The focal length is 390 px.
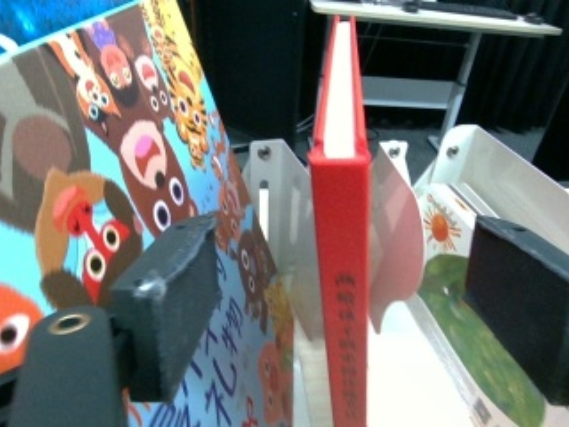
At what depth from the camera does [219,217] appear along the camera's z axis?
20.3 centimetres

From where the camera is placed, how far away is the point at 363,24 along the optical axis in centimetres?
208.1

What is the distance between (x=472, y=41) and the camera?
1904 mm

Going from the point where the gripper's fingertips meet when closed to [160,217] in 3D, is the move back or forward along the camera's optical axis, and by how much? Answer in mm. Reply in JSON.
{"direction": "forward", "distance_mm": 33}

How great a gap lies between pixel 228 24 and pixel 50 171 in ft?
5.938

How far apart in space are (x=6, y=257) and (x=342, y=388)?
0.074 metres

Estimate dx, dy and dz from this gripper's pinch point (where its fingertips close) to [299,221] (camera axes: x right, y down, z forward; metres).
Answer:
(-0.006, -0.002, 0.171)

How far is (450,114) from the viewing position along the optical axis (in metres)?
2.105

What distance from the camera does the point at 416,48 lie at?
214.8 cm

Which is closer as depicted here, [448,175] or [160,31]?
[160,31]

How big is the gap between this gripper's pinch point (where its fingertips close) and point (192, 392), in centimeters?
8.3

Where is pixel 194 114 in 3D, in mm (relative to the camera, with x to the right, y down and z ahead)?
(-45, -49, 196)

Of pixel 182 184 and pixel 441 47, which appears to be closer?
pixel 182 184

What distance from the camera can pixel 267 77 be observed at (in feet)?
5.532

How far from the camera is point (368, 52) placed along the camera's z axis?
217.0 cm

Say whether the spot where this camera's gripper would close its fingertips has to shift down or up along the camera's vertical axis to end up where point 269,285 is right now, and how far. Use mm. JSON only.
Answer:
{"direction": "down", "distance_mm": 44}

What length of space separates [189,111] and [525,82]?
9.259 feet

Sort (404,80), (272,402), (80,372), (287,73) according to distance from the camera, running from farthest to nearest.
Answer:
(404,80), (287,73), (272,402), (80,372)

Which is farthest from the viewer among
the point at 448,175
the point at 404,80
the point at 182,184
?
the point at 404,80

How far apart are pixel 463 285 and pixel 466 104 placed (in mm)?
2560

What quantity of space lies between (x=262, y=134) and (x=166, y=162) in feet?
5.697

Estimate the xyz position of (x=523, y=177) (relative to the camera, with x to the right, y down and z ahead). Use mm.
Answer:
(155, -24, 239)

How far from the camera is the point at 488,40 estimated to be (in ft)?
7.354

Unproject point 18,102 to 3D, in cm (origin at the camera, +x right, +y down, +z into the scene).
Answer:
(-6.1, -2.6, 9.3)

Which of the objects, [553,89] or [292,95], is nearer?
[292,95]

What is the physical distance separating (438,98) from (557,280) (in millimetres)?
2317

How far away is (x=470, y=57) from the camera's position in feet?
6.354
